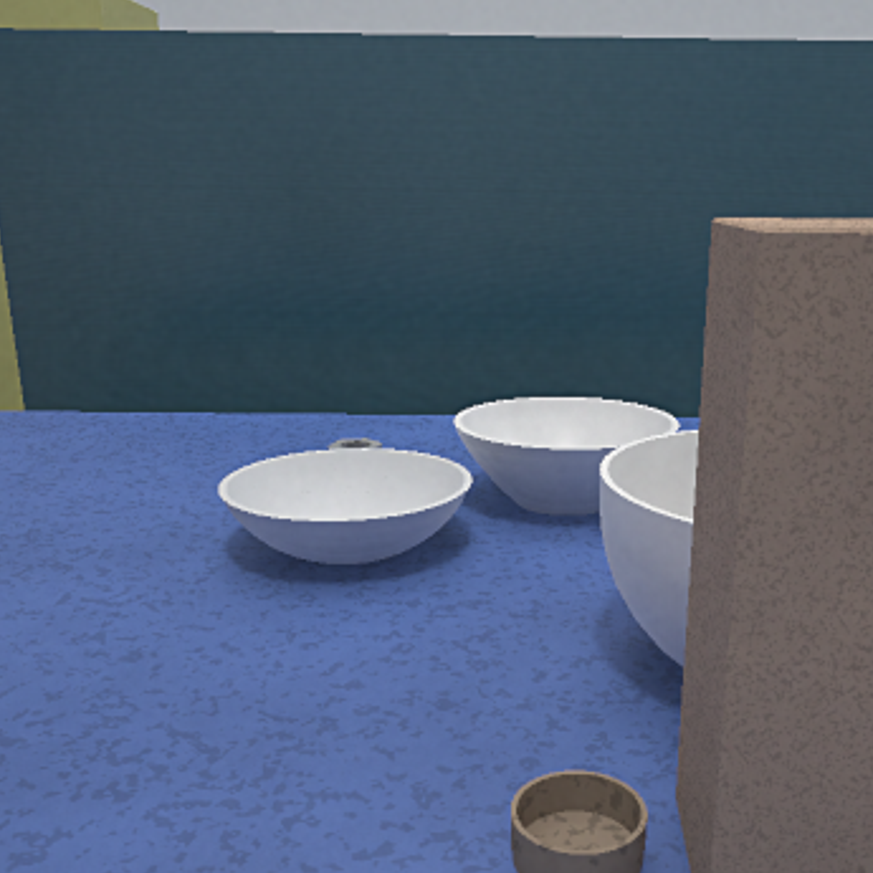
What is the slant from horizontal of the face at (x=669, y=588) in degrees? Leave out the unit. 80
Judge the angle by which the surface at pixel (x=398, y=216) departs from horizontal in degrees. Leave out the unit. 90
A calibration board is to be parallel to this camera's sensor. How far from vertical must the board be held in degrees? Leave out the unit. 14
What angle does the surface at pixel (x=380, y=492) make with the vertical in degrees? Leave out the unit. 46
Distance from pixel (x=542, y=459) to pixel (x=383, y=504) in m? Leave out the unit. 0.080
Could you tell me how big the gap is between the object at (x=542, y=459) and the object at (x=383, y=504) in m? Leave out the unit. 0.012
